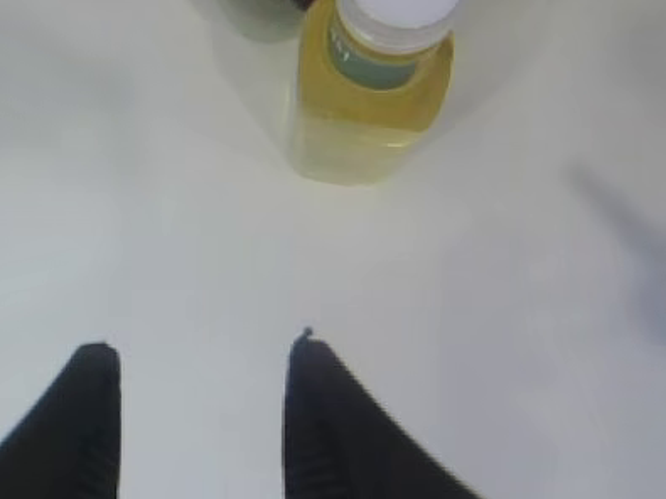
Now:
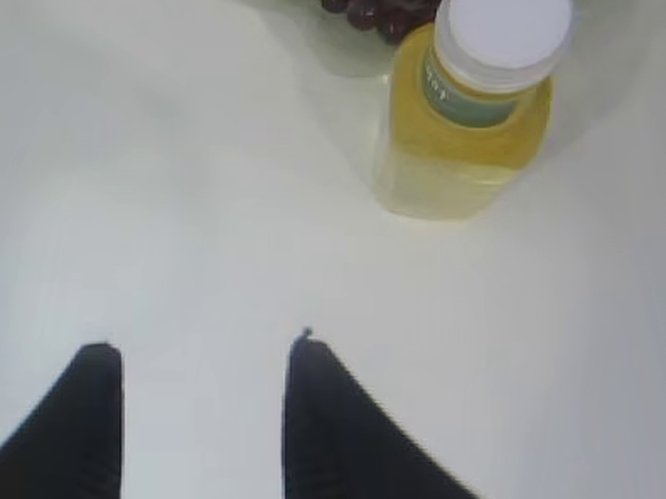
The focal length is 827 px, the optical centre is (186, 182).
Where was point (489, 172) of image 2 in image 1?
[394, 135]
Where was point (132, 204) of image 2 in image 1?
[46, 171]
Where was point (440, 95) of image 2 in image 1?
[344, 56]
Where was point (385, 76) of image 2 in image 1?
[295, 40]
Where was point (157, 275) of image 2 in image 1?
[72, 242]
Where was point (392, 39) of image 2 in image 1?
[303, 4]
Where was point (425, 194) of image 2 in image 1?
[335, 158]
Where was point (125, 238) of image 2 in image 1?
[39, 205]
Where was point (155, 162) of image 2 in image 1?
[70, 128]
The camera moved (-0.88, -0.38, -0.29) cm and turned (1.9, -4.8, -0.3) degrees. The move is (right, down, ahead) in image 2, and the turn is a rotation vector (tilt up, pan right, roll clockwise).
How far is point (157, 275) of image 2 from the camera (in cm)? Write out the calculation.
In image 1: (72, 242)
Lens distortion: small
With the camera's turn undone = (72, 242) rotated by (-1.9, 4.8, 0.3) degrees = (141, 269)
Disparity in x = 141 - 157 = -16 px
Pixels from centre = 141 - 186 = -45 px
Depth = (focal length * move right - pixels from centre * move ahead) / disparity = (827 * (-0.88) - (-45) * (-0.29)) / (-16) = (-727.76 - 13.05) / (-16) = -740.81 / (-16) = 46.3 cm
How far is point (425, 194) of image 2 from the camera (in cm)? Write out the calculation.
In image 1: (335, 158)
Lens distortion: small
With the camera's turn undone = (335, 158) rotated by (-1.9, 4.8, 0.3) degrees = (408, 186)
Disparity in x = 408 - 425 = -17 px
Pixels from centre = 408 - 186 = 222 px
Depth = (focal length * move right - pixels from centre * move ahead) / disparity = (827 * (-0.88) - 222 * (-0.29)) / (-17) = (-727.76 - (-64.38)) / (-17) = -663.38 / (-17) = 39.0 cm
